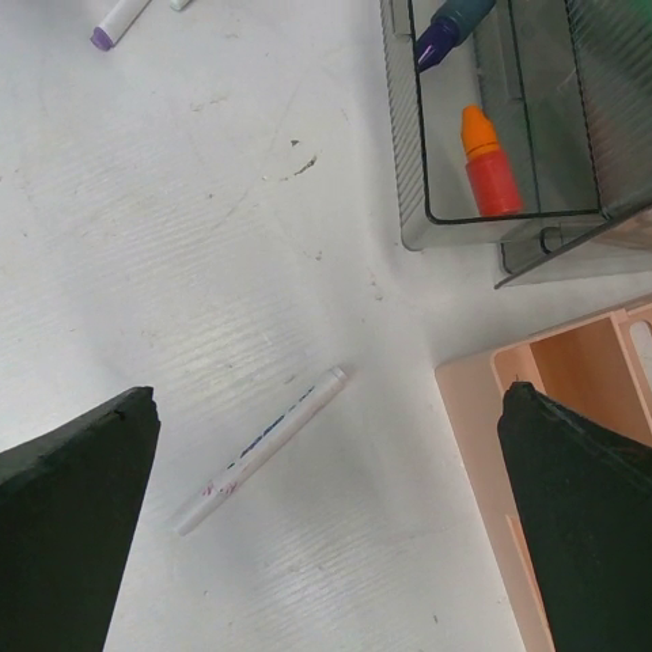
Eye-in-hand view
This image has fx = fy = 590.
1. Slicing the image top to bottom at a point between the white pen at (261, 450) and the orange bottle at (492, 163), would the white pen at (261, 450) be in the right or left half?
left
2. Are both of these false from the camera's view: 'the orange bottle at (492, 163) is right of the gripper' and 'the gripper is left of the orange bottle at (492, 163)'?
no
